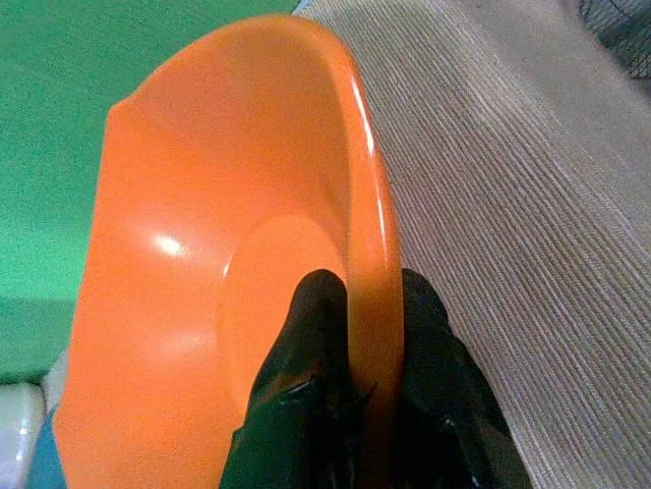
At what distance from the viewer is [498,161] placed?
12.8 cm

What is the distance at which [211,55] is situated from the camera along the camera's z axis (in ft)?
0.449

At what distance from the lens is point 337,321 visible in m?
0.071

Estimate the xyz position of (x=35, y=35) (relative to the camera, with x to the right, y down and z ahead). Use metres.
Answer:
(-0.121, -0.085, 0.170)

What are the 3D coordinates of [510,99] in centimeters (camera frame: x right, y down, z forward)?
(5.9, -4.5, 13.1)

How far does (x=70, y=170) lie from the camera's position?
231mm

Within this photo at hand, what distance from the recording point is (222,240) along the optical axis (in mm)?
188

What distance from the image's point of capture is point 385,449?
0.064 metres

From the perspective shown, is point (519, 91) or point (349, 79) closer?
point (349, 79)

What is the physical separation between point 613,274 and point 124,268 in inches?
7.66

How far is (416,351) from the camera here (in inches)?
2.51

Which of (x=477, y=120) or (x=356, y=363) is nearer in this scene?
(x=356, y=363)

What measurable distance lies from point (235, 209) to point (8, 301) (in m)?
0.263

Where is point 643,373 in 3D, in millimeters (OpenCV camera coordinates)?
(76, 32, 98)

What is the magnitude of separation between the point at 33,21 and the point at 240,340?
15.5cm

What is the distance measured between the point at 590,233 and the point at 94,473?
0.216 meters

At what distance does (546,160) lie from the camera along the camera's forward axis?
0.122 meters

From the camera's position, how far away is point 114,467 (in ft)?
0.598

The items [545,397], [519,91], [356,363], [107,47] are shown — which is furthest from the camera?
[107,47]

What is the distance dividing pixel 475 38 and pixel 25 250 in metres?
0.301

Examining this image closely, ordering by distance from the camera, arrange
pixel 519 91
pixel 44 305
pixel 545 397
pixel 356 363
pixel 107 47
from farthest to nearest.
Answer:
pixel 44 305 > pixel 107 47 > pixel 519 91 > pixel 545 397 > pixel 356 363

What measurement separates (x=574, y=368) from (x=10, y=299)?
1.245 ft

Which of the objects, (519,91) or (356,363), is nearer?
(356,363)
